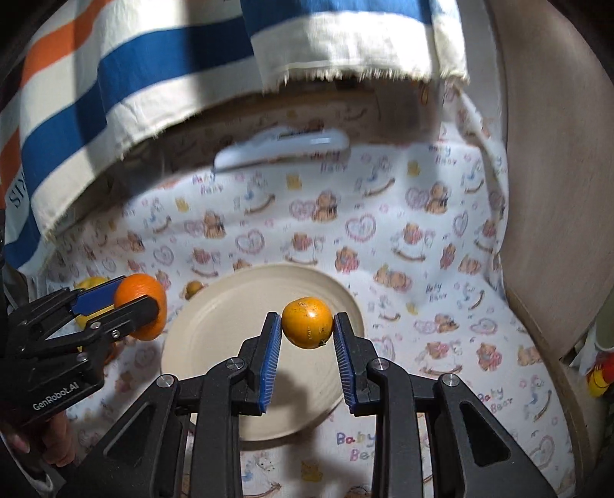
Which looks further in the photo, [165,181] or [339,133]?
[165,181]

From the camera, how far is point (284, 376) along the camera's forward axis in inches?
7.15

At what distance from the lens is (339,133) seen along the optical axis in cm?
19.6

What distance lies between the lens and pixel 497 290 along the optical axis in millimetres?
236

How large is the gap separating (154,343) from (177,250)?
0.125 m

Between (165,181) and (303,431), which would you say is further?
(165,181)

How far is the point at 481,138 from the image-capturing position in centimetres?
19.5

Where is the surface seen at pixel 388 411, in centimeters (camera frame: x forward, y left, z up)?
(5.3, -2.2, -4.2)

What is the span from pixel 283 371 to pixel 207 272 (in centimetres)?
17.8

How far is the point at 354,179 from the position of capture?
0.232m

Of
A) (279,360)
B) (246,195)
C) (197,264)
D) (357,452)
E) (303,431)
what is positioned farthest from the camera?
(197,264)

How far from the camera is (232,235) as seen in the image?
27.0 centimetres

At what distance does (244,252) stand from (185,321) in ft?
0.363

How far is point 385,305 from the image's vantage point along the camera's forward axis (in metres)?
0.258

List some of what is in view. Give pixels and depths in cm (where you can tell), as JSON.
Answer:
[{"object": "small yellow-orange citrus", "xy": [307, 323], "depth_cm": 11.1}, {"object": "orange", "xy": [139, 290], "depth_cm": 13.0}, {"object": "wooden panel", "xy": [557, 192]}]

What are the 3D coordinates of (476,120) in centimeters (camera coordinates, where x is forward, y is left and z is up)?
(18.8, -20.1, 16.4)

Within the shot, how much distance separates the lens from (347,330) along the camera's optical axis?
0.327 ft

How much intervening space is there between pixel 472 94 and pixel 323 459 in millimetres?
407
